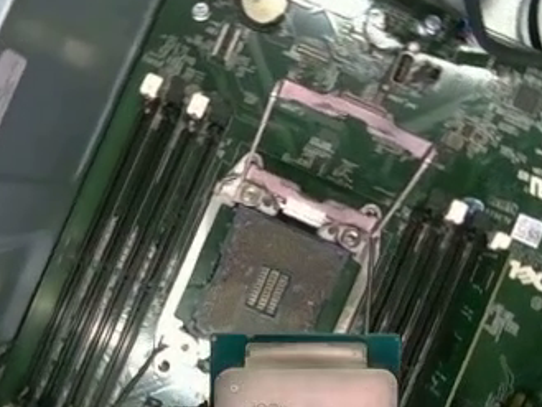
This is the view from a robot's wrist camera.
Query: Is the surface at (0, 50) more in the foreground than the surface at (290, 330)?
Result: Yes.
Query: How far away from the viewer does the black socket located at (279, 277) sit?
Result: Approximately 281 mm.
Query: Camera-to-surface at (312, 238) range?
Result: Approximately 280 mm.
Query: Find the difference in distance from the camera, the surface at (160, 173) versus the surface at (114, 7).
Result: Approximately 52 mm.
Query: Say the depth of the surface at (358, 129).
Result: Approximately 284 mm.
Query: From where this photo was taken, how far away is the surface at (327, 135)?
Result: Approximately 284 mm.
